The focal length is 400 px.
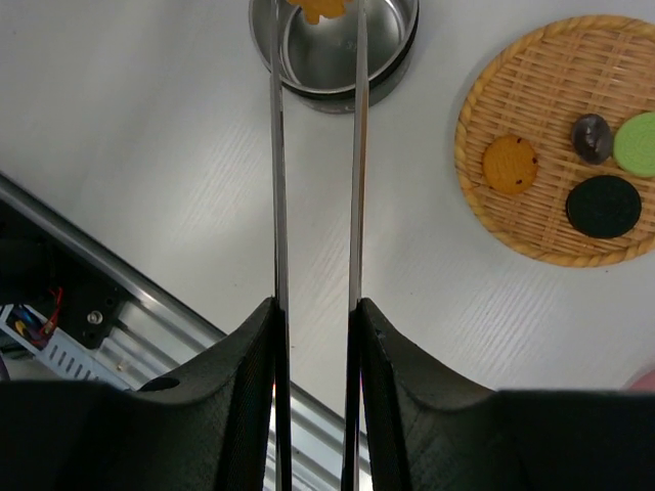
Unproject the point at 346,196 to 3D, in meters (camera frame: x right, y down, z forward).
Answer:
(0.016, -0.044, 0.341)

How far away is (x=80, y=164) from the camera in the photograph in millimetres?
389

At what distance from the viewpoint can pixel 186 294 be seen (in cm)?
37.4

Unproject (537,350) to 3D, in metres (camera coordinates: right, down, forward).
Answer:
(0.168, 0.081, 0.318)

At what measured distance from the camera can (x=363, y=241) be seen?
1.116 ft

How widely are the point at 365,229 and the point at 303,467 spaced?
22.3 cm

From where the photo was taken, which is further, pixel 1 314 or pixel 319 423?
pixel 1 314

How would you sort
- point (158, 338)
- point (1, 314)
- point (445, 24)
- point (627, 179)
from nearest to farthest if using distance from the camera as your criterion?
point (627, 179) → point (445, 24) → point (158, 338) → point (1, 314)

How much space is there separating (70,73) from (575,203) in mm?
461

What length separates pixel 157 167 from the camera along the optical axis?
0.373 metres

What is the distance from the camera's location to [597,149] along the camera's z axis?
27.8cm

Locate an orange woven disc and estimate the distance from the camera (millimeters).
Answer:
(563, 219), 297 millimeters

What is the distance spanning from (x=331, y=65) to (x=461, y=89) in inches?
4.24

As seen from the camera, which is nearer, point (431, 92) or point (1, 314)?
point (431, 92)

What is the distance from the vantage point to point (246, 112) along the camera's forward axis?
1.159 ft

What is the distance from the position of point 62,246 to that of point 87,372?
129mm

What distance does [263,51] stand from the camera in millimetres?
289

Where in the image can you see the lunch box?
[389, 42]

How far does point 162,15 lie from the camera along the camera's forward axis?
0.363m
